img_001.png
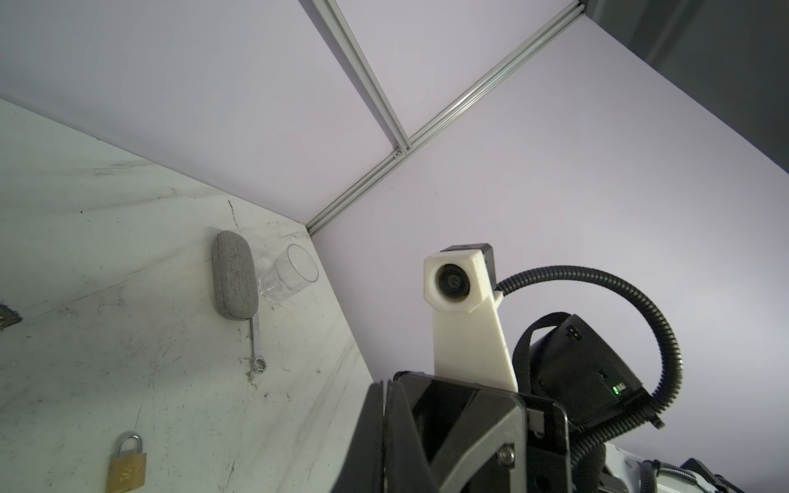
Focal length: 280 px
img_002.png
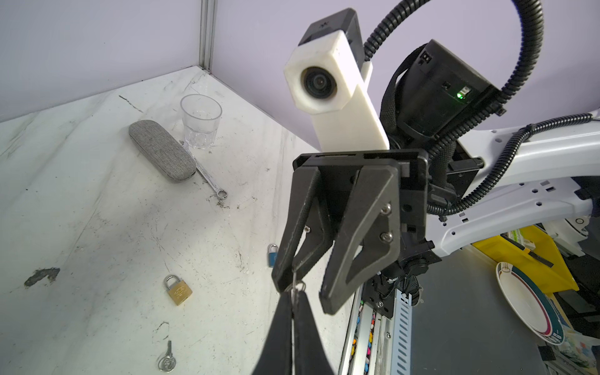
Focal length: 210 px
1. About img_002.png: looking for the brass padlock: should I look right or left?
left
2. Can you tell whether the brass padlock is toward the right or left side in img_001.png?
left
